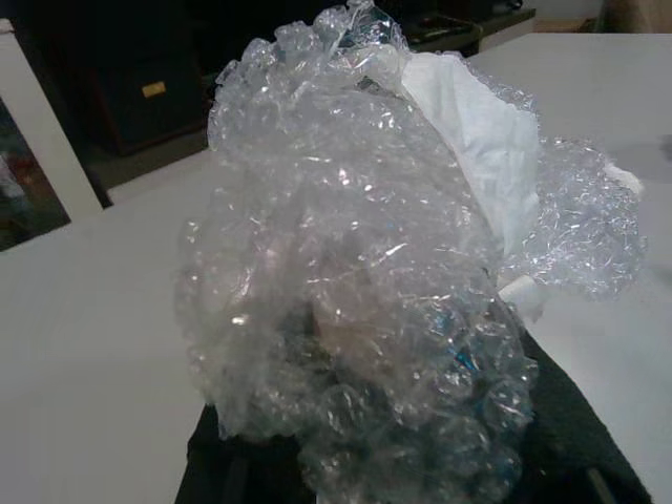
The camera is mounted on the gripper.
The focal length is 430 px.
How much farther pixel (156, 65) is than pixel (433, 291) from the camera: 797 millimeters.
